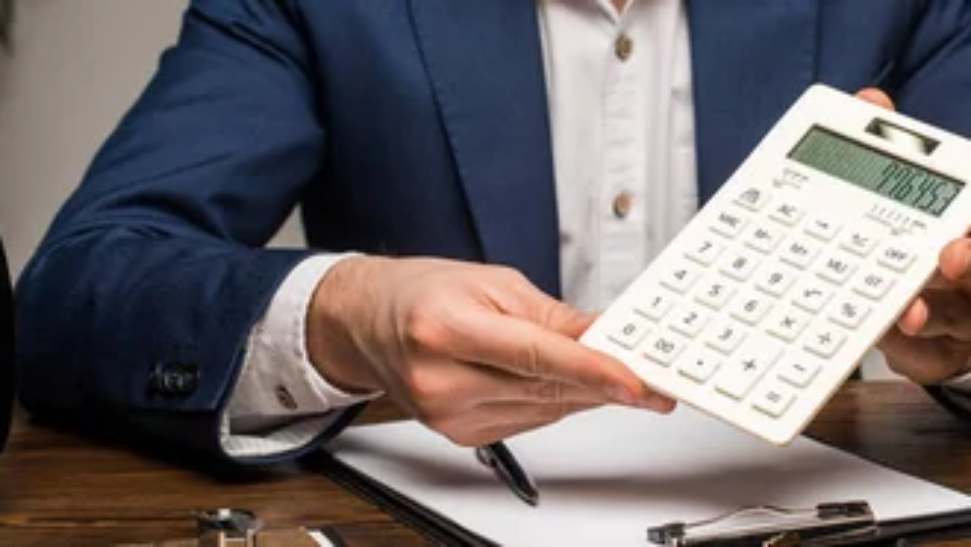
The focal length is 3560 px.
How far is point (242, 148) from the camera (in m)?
2.03
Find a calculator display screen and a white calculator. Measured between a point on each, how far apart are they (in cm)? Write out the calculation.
Calculator display screen: pixel (875, 172), depth ≈ 161.3 cm
White calculator: pixel (798, 263), depth ≈ 157.7 cm
Gap across the image ≈ 5.5 cm
Depth gap = 161.3 - 157.7 = 3.6 cm
Distance = √(gap across the image² + depth gap²) = √(5.5² + 3.6²) = 6.6 cm
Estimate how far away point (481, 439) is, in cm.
164.0
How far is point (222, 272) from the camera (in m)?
1.77
